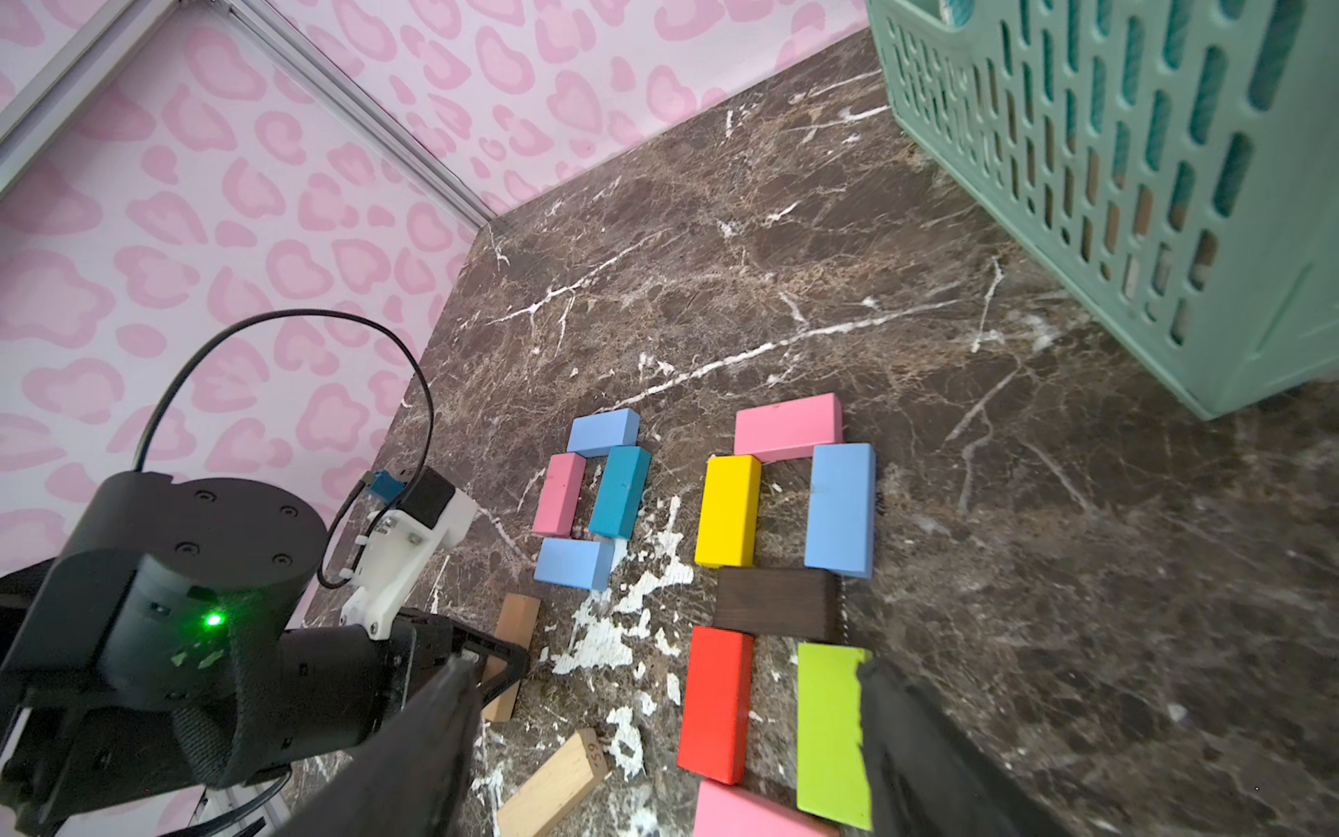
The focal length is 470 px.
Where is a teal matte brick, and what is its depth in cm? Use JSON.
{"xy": [630, 460], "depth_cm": 33.4}
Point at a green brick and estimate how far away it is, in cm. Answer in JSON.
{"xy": [834, 786], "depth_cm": 19.1}
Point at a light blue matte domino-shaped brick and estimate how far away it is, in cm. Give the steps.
Location: (839, 542)
Endpoints: (837, 572), (845, 443)
Span in the image = √((845 - 837)² + (572 - 443)²) = 129 px
True span ≈ 6.1 cm
Distance = focal length · true span / span in the image = 470 · 6.1 / 129 = 22.2 cm
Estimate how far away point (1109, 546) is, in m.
0.182
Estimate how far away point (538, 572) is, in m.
0.345
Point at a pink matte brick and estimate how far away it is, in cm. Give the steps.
Location: (778, 431)
Endpoints: (734, 441), (842, 420)
Span in the image = √((842 - 734)² + (441 - 420)²) = 110 px
True span ≈ 6.3 cm
Distance = focal length · true span / span in the image = 470 · 6.3 / 110 = 26.9 cm
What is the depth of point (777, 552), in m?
0.259
